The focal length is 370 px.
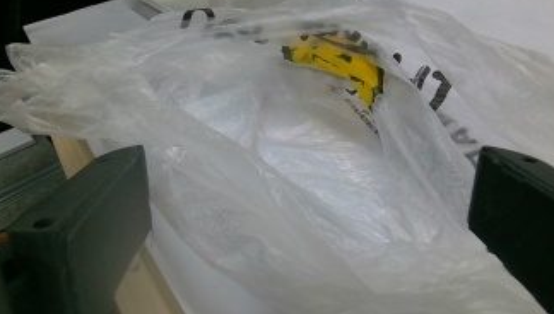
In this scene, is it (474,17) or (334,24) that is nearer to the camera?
(334,24)

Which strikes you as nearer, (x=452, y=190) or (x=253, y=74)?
(x=452, y=190)

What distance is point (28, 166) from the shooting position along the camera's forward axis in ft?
4.46

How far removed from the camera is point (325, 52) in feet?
0.84

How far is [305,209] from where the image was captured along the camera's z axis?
0.666ft

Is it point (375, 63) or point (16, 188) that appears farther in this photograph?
point (16, 188)

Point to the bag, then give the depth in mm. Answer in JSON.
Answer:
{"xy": [298, 145], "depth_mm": 245}

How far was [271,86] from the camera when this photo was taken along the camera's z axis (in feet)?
0.96

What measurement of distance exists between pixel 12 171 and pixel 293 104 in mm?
1448

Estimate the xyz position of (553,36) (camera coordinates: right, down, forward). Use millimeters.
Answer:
(247, -108, 326)

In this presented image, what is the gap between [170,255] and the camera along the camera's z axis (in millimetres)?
198

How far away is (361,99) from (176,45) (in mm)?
141

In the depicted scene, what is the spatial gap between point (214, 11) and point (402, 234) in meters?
0.20

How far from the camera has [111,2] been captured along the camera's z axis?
51.6 centimetres

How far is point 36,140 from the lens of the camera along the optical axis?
57.63 inches

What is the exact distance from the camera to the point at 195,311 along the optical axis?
0.17 m

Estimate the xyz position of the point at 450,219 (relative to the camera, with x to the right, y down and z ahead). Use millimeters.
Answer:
(82, 29, 178)

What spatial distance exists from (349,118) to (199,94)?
0.393 ft
